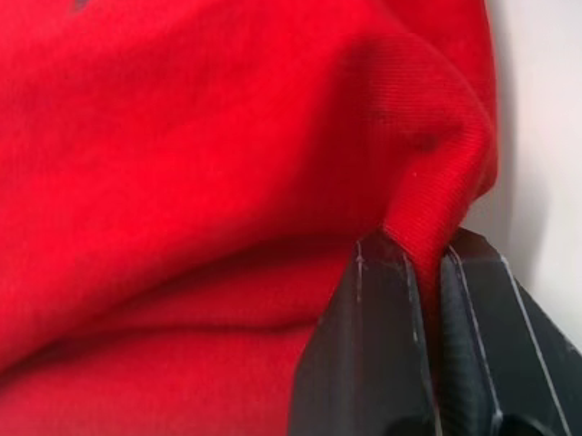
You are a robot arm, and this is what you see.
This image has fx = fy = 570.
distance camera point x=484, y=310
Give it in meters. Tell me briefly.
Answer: Point x=484, y=310 appears at a camera distance of 0.066 meters.
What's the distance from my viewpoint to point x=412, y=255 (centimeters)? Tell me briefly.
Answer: From where the picture was taken, point x=412, y=255 is about 7.8 centimeters away.
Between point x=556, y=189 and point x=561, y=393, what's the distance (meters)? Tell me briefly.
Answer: The straight-line distance between point x=556, y=189 and point x=561, y=393 is 0.062 meters.
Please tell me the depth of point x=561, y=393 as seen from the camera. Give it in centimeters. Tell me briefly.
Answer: The camera is separated from point x=561, y=393 by 5.8 centimeters.
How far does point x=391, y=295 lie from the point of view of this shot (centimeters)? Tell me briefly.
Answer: The distance from the camera to point x=391, y=295 is 6.9 centimeters.
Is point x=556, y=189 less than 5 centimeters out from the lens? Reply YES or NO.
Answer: NO.
